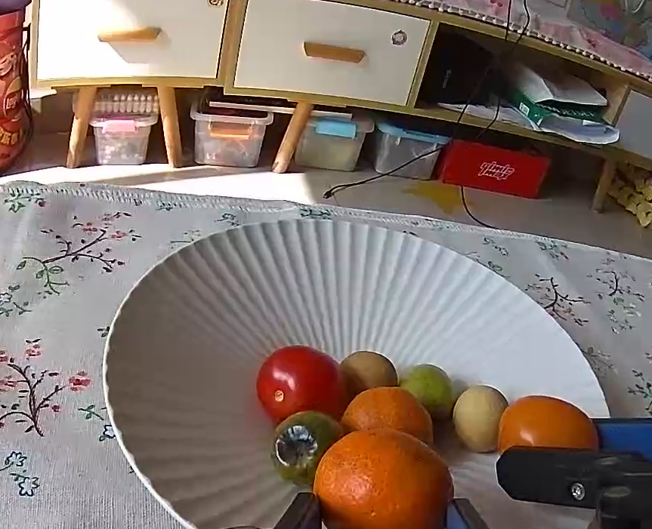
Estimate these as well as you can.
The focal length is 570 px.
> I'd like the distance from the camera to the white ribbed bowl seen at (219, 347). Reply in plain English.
As far as I can tell, the white ribbed bowl seen at (219, 347) is 23.7cm from the camera.
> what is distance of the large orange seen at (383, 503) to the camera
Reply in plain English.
The camera is separated from the large orange seen at (383, 503) by 13.3cm.
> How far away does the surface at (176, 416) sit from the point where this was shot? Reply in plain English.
The surface at (176, 416) appears at a camera distance of 19.4cm.
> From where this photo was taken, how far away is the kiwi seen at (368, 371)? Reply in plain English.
From where the picture was taken, the kiwi seen at (368, 371) is about 23.4cm away.
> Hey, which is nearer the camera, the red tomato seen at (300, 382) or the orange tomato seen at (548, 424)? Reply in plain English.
Of the red tomato seen at (300, 382) and the orange tomato seen at (548, 424), nearest the camera position is the orange tomato.
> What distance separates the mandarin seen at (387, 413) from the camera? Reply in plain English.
The camera sees the mandarin seen at (387, 413) at a depth of 20.0cm.
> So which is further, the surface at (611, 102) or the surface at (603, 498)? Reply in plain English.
Between the surface at (611, 102) and the surface at (603, 498), the one lying at greater depth is the surface at (611, 102).
